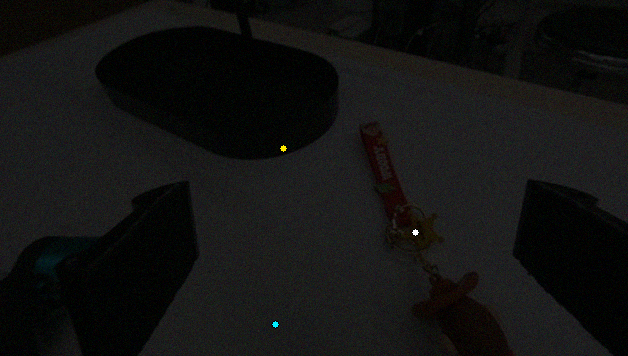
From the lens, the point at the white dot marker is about 21.9 cm away.
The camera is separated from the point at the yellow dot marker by 29.2 cm.
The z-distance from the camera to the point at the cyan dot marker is 19.3 cm.
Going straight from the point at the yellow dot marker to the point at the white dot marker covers 13.2 cm.
